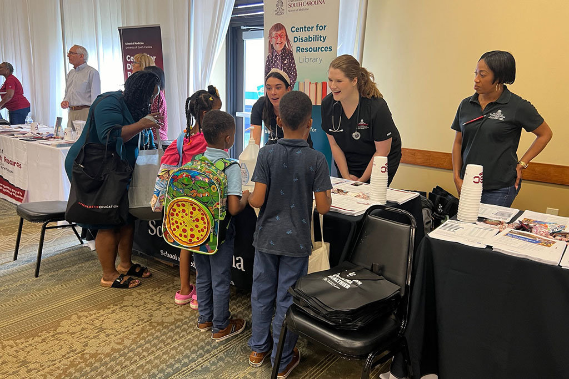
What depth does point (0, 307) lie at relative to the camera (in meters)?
2.32

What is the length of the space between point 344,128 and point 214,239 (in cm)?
106

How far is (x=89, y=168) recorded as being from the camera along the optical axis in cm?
235

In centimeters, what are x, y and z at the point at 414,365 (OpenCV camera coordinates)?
(50, 67, 154)

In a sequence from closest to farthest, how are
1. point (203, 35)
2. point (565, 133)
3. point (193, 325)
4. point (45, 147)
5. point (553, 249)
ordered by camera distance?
point (553, 249) < point (193, 325) < point (565, 133) < point (45, 147) < point (203, 35)

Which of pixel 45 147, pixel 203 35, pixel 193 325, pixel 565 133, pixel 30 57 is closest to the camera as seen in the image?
pixel 193 325

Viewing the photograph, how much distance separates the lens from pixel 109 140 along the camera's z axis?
235 centimetres

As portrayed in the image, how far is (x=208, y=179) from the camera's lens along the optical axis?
5.75 ft

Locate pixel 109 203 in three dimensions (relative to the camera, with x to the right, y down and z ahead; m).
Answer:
(-1.04, 0.09, 2.39)

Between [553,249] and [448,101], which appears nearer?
[553,249]

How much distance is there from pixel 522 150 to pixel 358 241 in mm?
2006

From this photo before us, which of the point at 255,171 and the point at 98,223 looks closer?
the point at 255,171

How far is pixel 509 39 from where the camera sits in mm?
2918

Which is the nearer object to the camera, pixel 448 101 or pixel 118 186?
pixel 118 186

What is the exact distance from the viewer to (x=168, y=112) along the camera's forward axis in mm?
5277

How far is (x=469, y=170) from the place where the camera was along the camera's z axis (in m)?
1.66

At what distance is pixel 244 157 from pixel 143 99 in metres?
0.88

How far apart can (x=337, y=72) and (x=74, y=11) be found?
231 inches

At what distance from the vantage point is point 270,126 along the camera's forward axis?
103 inches

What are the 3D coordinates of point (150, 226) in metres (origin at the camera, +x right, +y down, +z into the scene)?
(-0.93, 0.26, 2.79)

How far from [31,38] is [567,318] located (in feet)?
28.3

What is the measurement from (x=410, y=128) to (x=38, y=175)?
3402 millimetres

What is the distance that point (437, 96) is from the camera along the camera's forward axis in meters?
3.29
